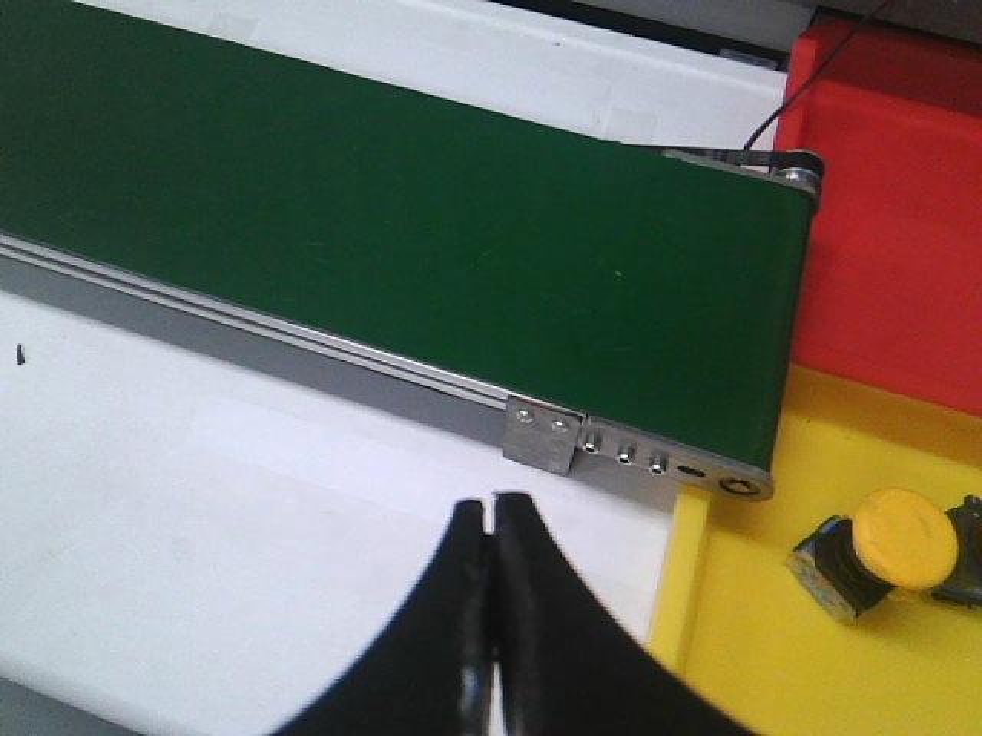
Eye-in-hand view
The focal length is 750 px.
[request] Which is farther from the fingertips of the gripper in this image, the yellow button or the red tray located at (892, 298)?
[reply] The red tray
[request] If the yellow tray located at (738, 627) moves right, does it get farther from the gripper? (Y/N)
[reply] Y
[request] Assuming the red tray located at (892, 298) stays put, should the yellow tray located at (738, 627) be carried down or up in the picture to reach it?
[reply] Up
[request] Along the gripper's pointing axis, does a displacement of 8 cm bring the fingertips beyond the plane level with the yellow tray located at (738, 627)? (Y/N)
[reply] N
